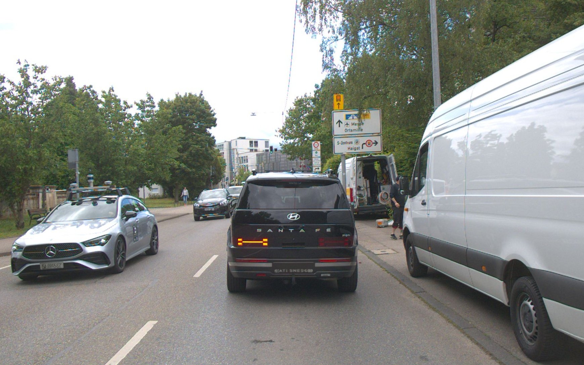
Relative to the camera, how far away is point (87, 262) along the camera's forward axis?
9870 mm

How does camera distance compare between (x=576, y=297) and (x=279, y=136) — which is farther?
(x=279, y=136)

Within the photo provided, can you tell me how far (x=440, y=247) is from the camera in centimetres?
733

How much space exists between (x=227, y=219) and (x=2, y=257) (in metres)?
12.6

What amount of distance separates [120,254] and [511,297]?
7181mm

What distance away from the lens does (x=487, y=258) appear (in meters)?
5.72

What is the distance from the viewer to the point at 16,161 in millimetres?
21200

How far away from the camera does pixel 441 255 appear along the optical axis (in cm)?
742

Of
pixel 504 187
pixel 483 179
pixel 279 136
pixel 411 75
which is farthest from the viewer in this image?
pixel 279 136

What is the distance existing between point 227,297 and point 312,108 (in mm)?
56351

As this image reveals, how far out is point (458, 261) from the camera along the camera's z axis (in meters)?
6.67

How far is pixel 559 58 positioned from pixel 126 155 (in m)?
30.0

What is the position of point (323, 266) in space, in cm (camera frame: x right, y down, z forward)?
(41, 103, 702)

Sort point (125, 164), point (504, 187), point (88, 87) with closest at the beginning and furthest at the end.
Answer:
point (504, 187), point (88, 87), point (125, 164)

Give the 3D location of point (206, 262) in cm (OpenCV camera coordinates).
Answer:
(-175, 154, 1107)

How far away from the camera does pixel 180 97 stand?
59441 mm

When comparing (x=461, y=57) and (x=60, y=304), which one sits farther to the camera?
(x=461, y=57)

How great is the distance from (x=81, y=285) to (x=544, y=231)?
726 centimetres

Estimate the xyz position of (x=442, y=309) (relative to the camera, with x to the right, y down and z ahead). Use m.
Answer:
(1.88, 1.51, 6.77)

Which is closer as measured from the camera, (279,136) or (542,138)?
(542,138)

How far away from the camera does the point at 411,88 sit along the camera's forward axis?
1913 cm

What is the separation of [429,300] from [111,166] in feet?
89.7

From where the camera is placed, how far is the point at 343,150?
22.4m
